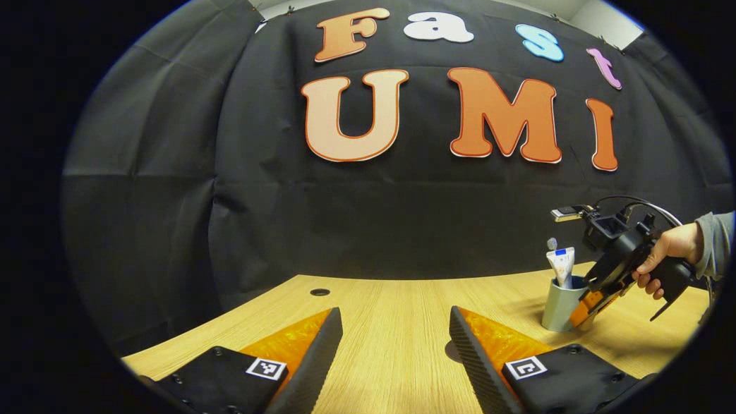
the spot at 425,246 depth from viewpoint = 25.0 inches
the spot at 527,90 camera range = 20.0 inches
distant one of the spot at 387,113, the spot at 310,365 = the spot at 387,113
lens-to-spot at 554,120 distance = 19.9 inches
